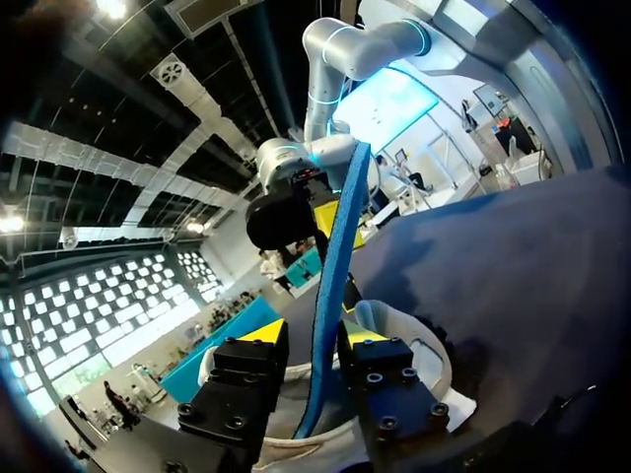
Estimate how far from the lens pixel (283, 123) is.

Approximately 20.8 feet.

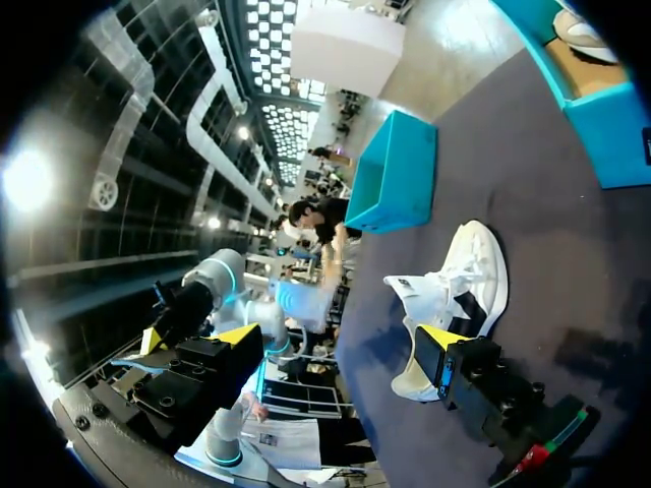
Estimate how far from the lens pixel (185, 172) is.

Approximately 14.6 feet.

